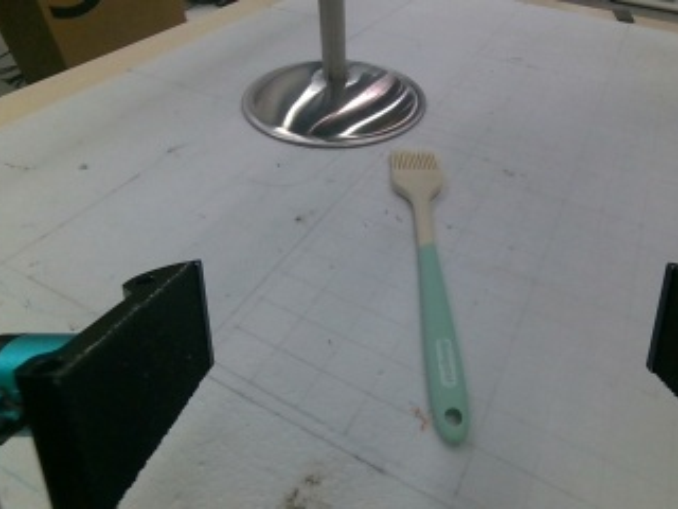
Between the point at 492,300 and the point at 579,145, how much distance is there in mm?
177

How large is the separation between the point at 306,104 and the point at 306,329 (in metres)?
0.207

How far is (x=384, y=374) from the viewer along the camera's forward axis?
0.201 metres

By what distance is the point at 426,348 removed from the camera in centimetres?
20.4

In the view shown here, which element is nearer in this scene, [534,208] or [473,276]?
[473,276]

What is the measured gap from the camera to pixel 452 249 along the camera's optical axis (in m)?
0.255

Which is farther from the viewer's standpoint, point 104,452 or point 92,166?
point 92,166

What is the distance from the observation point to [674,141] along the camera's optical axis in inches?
13.00

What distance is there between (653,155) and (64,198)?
15.75 inches

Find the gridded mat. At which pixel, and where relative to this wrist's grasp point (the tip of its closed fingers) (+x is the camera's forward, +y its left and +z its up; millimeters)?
(594,191), offset (176, -147, 49)

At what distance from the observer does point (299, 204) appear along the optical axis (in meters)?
0.285

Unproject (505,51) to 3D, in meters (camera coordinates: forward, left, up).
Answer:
(0.451, -0.169, 0.206)

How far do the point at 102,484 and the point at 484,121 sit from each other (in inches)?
13.80

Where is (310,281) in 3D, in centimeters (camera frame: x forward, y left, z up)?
(24.1, 1.4, -1.4)

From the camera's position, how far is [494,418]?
0.603ft

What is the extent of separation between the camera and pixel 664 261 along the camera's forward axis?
24.2 centimetres

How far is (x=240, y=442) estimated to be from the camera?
0.183m

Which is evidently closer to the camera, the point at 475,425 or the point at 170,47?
the point at 475,425
